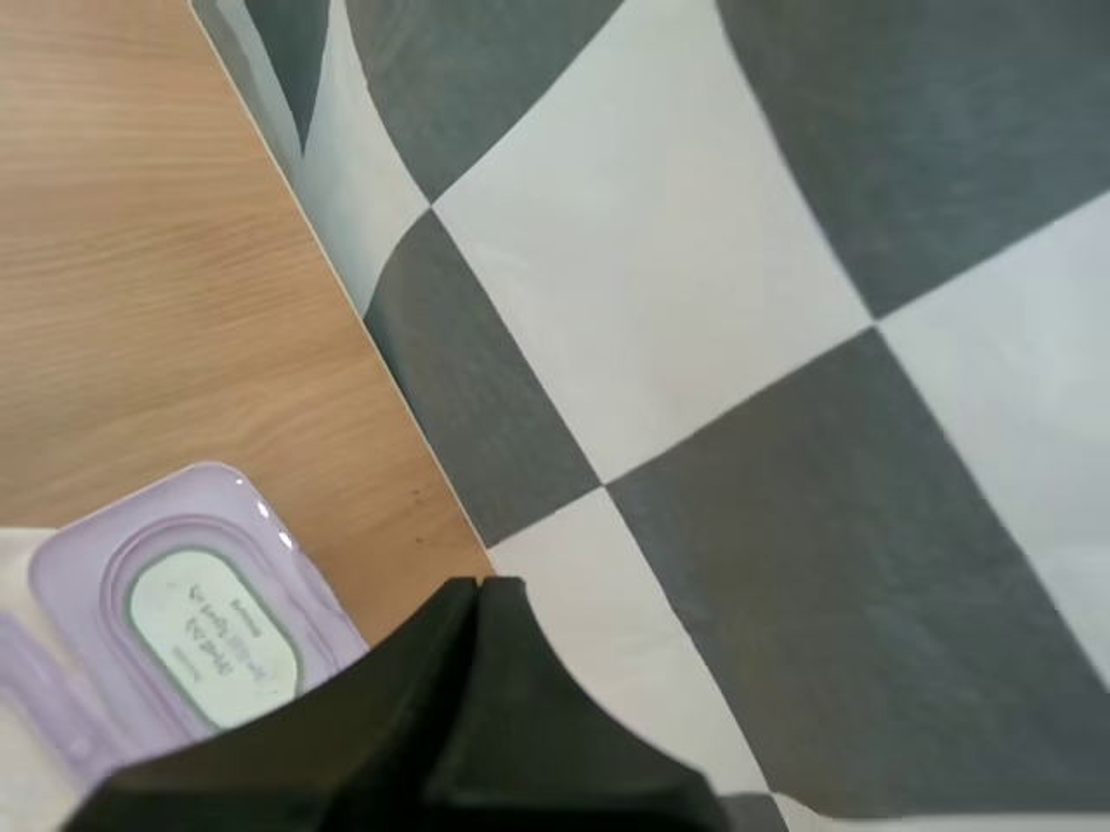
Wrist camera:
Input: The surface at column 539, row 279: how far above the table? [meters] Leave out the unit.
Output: 0.11
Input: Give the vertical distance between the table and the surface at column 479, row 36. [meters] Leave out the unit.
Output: 0.14
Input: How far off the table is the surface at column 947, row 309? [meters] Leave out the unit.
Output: 0.24
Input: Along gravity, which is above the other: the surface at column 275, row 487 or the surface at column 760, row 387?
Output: surface at column 760, row 387
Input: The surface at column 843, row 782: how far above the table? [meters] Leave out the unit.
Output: 0.13
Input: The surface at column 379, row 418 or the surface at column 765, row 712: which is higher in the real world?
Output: surface at column 765, row 712
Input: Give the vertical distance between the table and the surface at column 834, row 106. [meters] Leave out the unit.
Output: 0.24
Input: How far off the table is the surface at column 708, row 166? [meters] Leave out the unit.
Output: 0.20
